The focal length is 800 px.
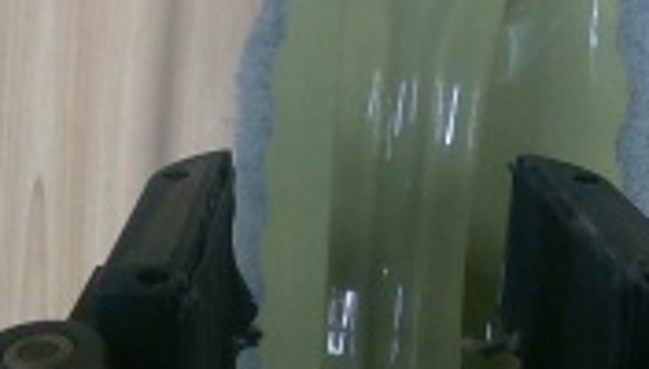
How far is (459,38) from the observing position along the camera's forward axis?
99 mm

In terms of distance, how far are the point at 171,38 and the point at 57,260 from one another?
0.077 meters

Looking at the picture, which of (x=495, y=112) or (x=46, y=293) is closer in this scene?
(x=495, y=112)

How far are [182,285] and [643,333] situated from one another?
0.043m

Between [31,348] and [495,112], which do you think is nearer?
[31,348]

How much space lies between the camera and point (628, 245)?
0.267 ft

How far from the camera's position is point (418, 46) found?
9.9 cm

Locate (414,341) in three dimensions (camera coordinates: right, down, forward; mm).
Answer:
(11, 19, 98)

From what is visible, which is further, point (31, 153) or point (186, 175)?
point (31, 153)

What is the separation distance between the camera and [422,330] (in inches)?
3.88

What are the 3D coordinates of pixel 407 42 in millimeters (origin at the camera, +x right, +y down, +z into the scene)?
(10, -17, 99)

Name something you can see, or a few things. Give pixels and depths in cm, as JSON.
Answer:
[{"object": "sponge", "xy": [440, 212], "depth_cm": 9.8}]

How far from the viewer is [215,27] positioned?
214 mm

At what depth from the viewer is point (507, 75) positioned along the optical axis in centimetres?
11.3

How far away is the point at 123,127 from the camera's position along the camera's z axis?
22.8 cm

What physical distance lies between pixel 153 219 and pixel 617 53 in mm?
76

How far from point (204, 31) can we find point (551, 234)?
14.5 centimetres

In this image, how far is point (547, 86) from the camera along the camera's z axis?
0.383ft
